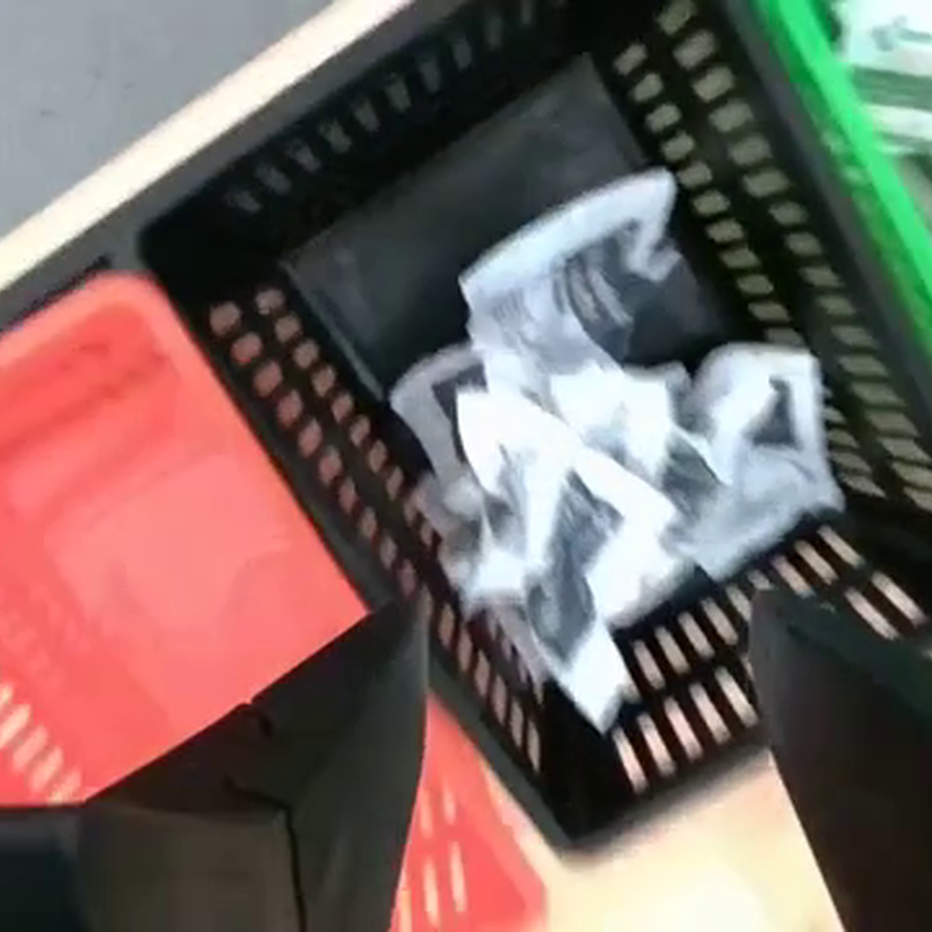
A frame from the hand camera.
Operator: Advance the TCP 10 centimetres along its approach direction: would it remain short of the sachets at 583,480? Return a boolean.
Robot: False
